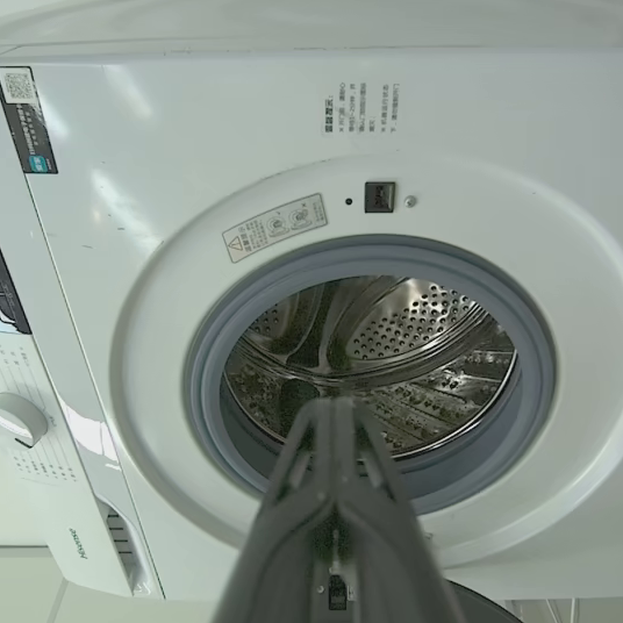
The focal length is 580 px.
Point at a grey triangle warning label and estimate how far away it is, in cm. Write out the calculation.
Pixel: (298, 217)
Opposite edges: (226, 247), (323, 206)
Size in pixels = sqrt((323 - 226)^2 + (247 - 206)^2) = 105 px
True size ≈ 8.0 cm
Depth = focal length * true size / size in pixels = 580 * 8.0 / 105 = 44.2 cm
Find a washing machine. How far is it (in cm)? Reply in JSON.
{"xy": [524, 214], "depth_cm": 42.2}
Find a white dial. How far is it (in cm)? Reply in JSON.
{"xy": [13, 417], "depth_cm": 51.8}
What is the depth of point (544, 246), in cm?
43.9
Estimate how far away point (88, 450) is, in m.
0.557
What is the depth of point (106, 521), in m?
0.626
